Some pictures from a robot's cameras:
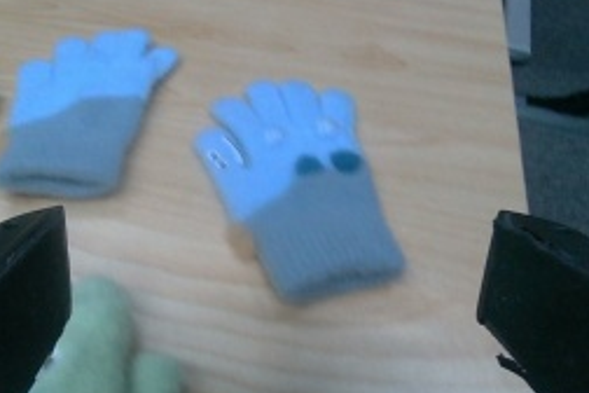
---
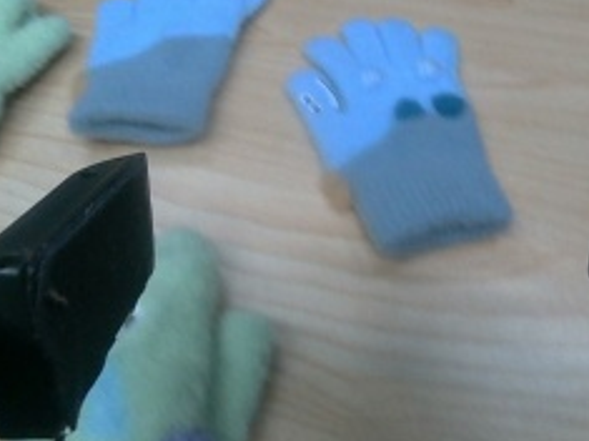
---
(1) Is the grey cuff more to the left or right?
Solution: Left.
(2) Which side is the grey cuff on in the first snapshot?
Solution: Left.
